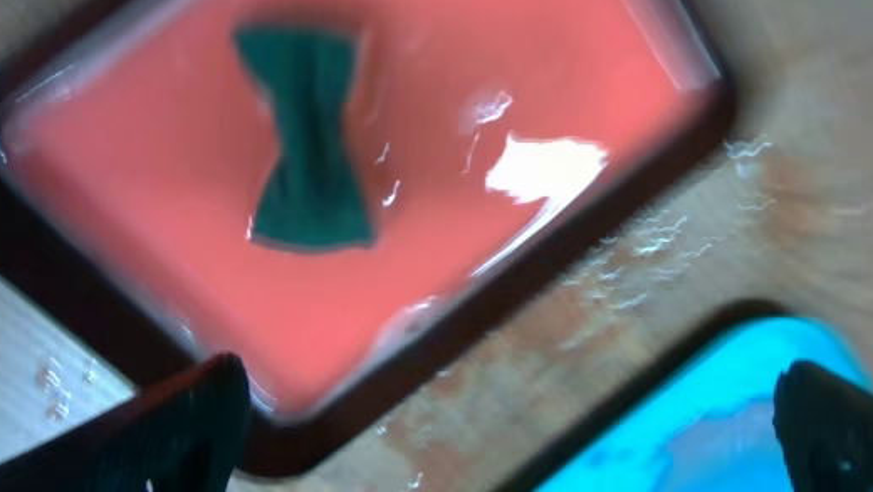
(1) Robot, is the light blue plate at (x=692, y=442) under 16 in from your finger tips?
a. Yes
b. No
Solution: a
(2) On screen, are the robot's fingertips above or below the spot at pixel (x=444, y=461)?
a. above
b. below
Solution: a
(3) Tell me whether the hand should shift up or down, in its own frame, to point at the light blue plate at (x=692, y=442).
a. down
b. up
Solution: a
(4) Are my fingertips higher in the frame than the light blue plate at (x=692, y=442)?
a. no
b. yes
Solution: b
